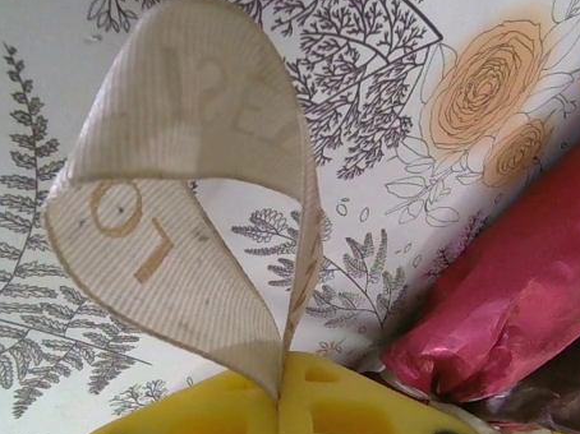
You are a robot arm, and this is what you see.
[INFO] pixel (81, 229) z-depth: 7 centimetres
[INFO] measured depth of pixel (555, 377): 17 centimetres
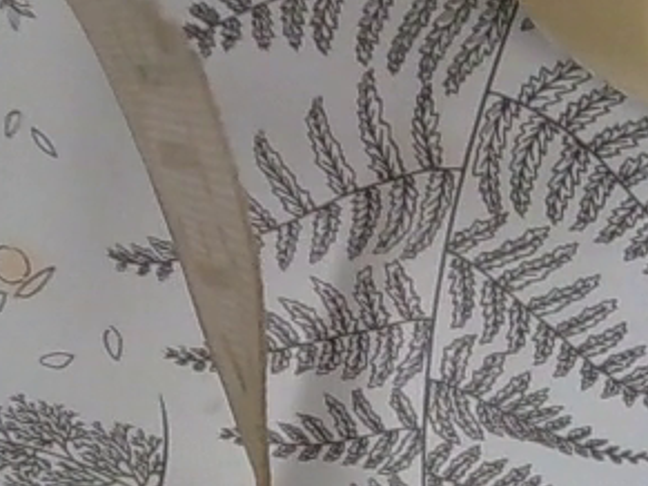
[INFO] pixel (18, 128) z-depth: 13 centimetres
[INFO] measured depth of pixel (30, 460): 16 centimetres
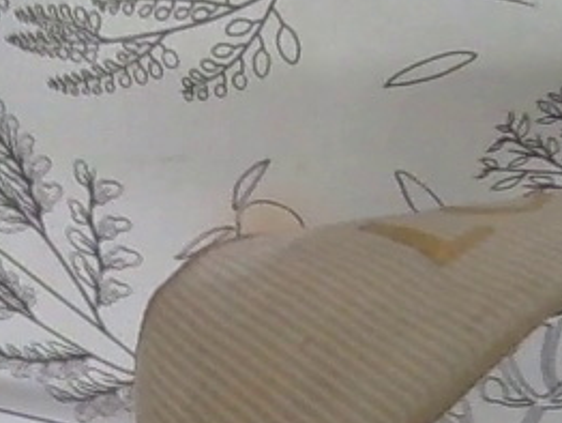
[INFO] pixel (245, 61) z-depth: 11 centimetres
[INFO] measured depth of pixel (324, 119): 11 centimetres
